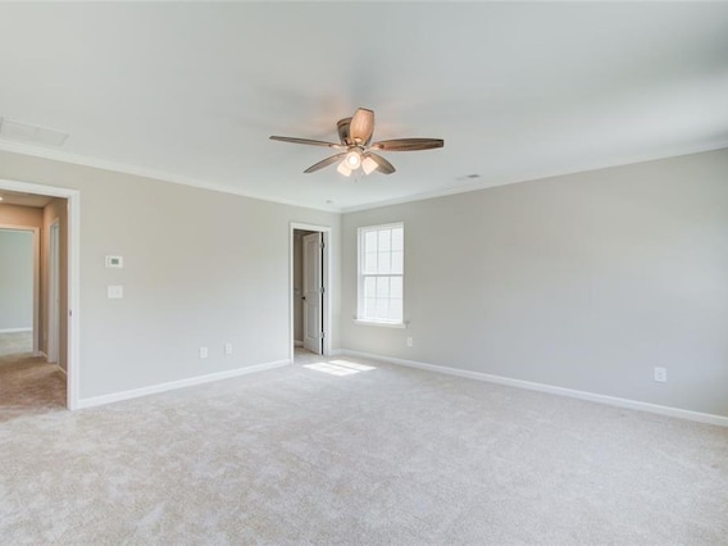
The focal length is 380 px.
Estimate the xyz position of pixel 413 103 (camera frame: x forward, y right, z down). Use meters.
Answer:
(2.60, 0.33, -1.16)

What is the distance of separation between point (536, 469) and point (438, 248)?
124 inches

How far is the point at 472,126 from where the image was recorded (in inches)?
119

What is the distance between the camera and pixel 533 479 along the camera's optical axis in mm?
2450

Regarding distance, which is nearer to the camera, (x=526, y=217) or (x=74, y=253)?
(x=74, y=253)

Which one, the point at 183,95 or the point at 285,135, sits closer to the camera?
the point at 183,95

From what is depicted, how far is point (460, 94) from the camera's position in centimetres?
250

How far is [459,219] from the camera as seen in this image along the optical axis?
5.06 meters

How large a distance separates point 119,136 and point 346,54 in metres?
2.26

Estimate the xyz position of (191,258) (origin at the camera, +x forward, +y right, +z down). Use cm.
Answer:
(451, -209, -18)

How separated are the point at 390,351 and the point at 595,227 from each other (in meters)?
3.16

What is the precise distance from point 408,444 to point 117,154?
3739mm

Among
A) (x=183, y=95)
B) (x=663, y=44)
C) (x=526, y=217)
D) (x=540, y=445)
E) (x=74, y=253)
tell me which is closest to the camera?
(x=663, y=44)

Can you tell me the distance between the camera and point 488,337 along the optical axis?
4.78 metres

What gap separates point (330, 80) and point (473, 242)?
10.5 ft

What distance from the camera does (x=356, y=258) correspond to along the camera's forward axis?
20.5 ft

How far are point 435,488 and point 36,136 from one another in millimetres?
4100

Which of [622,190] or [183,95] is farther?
[622,190]

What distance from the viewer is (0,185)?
10.5 feet

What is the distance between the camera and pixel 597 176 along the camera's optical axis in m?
4.01

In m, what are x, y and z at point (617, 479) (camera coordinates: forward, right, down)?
(2.47, 1.61, 1.32)

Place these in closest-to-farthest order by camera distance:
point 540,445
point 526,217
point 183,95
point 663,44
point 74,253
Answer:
point 663,44
point 183,95
point 540,445
point 74,253
point 526,217

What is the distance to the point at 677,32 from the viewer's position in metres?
1.93
